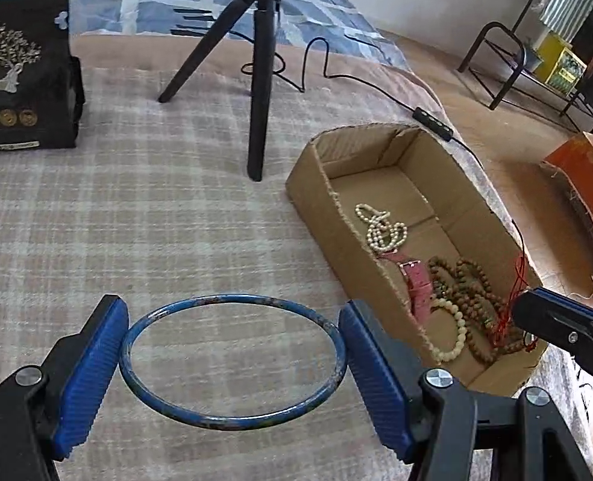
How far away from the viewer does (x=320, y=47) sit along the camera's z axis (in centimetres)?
58.0

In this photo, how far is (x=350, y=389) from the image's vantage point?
10.19 inches

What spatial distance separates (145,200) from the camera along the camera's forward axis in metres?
0.28

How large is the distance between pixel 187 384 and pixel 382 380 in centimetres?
17.0

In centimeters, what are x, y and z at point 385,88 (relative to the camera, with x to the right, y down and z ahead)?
(14.6, -23.2, 53.7)

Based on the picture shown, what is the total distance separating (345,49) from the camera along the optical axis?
60.9cm

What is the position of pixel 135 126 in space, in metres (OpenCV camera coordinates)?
(-0.152, -0.110, 0.321)

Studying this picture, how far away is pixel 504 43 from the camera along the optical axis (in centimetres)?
167.4

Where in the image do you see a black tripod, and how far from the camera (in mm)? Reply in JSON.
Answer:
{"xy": [260, 62], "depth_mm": 285}

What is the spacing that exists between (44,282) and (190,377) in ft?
0.40

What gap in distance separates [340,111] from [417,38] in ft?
5.79

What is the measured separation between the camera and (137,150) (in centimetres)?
30.6

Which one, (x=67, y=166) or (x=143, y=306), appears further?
(x=67, y=166)

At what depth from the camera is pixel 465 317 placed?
1.049 feet

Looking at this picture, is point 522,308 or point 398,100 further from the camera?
point 398,100

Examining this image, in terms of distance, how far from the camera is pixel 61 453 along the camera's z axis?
0.06 meters

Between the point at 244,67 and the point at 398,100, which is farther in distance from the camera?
the point at 398,100

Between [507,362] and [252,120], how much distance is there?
326 mm
